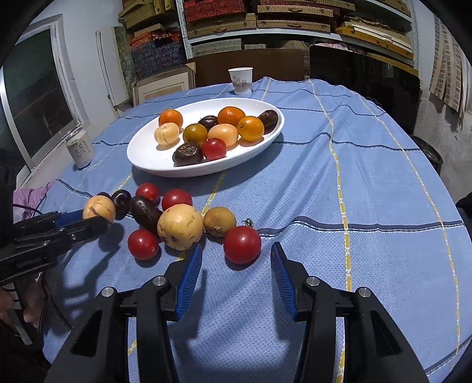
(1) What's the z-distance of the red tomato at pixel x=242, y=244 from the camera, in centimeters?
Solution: Approximately 13.3 cm.
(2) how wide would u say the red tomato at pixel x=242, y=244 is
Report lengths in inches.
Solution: Approximately 1.2 in.
